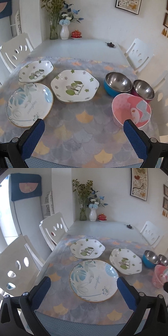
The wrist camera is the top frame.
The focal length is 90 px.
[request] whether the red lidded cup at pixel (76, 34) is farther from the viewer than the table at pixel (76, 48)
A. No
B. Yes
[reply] B
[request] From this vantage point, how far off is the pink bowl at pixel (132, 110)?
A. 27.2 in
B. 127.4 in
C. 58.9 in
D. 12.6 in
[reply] D
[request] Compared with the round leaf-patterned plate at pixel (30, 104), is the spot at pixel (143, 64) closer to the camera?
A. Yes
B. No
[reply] B
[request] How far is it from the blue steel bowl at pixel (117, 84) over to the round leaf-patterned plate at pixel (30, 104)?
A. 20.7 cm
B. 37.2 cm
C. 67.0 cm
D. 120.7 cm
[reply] B
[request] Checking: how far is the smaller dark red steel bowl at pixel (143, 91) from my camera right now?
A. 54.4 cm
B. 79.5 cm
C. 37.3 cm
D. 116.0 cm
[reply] C
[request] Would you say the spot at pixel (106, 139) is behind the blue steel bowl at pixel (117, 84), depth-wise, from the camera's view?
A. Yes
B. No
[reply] B
